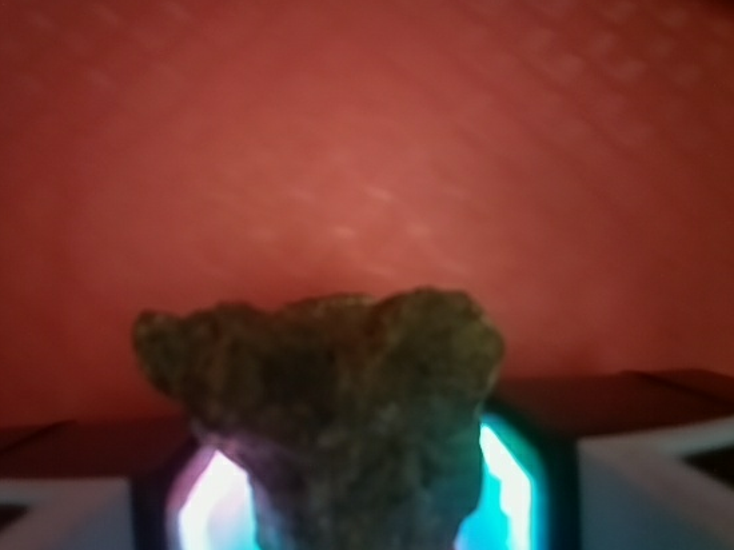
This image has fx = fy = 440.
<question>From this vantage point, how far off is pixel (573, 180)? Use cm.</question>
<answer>Around 7.3cm</answer>
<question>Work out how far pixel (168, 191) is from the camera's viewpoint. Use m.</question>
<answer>Around 0.064m</answer>
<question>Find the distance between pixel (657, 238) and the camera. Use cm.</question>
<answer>Around 7.5cm</answer>
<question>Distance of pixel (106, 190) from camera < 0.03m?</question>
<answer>No</answer>
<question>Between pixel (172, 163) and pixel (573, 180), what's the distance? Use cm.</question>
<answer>Around 6.4cm</answer>
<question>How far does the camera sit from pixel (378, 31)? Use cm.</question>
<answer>Around 6.9cm</answer>
